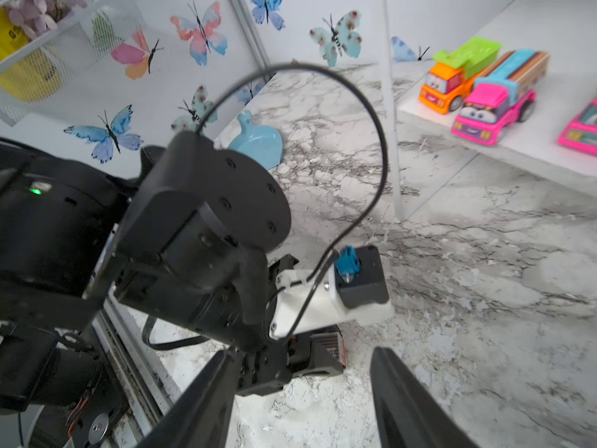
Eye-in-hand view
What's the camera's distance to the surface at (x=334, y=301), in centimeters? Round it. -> 16 cm
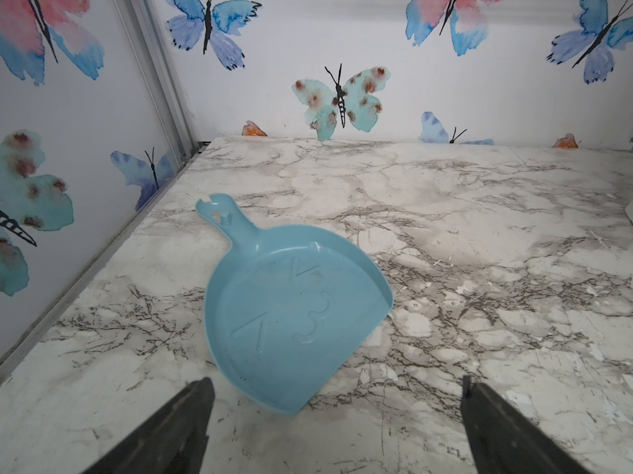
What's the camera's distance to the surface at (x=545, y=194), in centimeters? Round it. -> 33 cm
